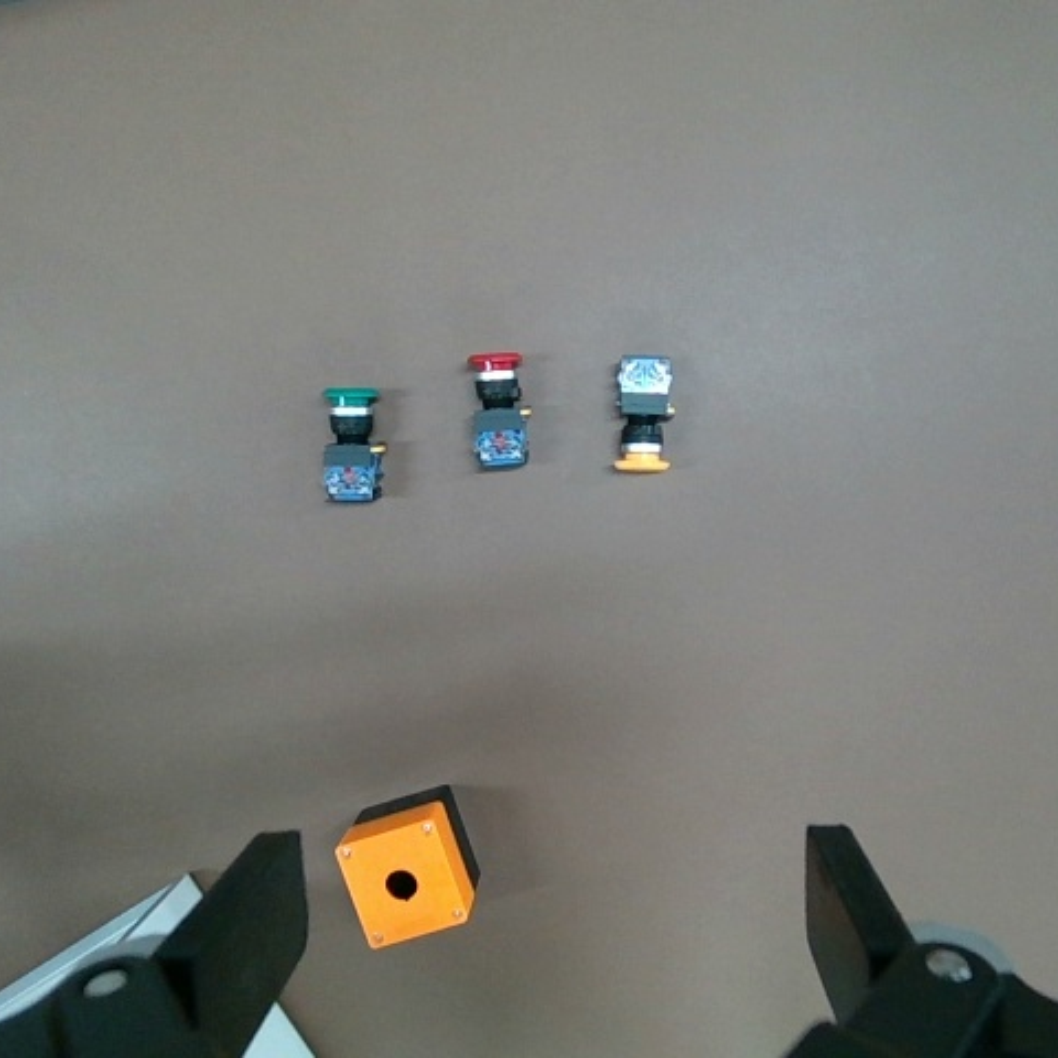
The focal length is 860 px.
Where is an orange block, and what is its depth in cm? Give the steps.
Position in the image: (408, 860)
Opposite edges: (386, 802), (431, 931)
Size in pixels = √((431 - 386)² + (931 - 802)²) = 137 px
Physical size ≈ 9.6 cm
Distance = focal length · physical size / size in pixels = 860 · 9.6 / 137 = 60.3 cm
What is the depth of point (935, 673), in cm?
63.0
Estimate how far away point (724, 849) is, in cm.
64.5
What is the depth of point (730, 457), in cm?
61.2
